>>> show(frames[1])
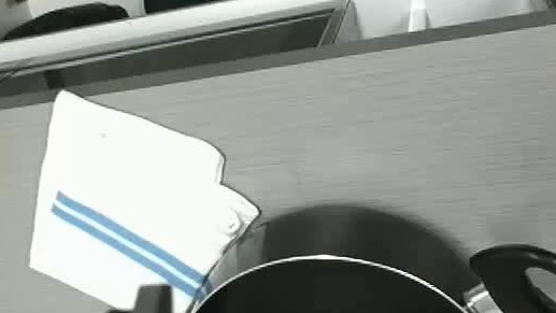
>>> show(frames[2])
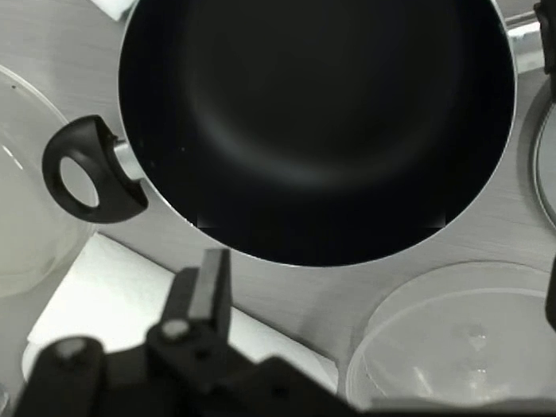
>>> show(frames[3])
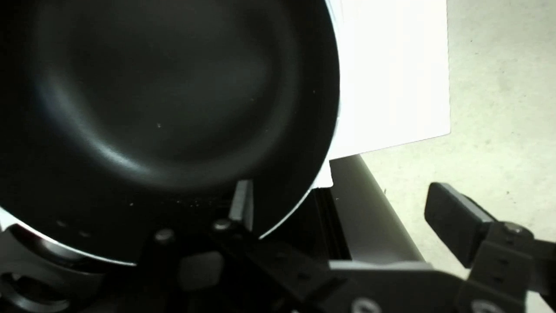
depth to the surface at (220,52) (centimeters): 25.0
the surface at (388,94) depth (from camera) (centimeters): 28.2
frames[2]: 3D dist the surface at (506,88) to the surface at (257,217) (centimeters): 21.3
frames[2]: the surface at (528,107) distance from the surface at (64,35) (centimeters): 36.5
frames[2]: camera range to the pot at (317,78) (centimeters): 45.3
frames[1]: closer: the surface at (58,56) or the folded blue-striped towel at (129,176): folded blue-striped towel at (129,176)
